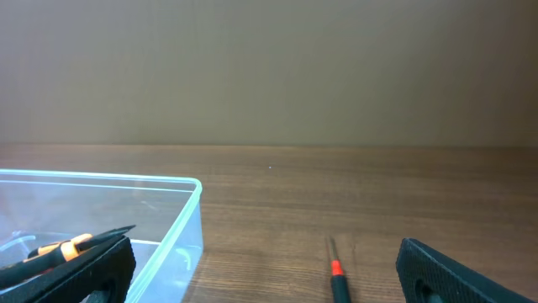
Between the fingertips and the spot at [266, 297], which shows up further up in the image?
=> The fingertips.
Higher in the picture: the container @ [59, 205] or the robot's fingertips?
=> The container @ [59, 205].
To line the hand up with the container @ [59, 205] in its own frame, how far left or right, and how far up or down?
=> Left: 27.7 cm; down: 14.5 cm.
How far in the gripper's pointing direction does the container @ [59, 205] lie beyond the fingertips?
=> Around 22.2 cm.
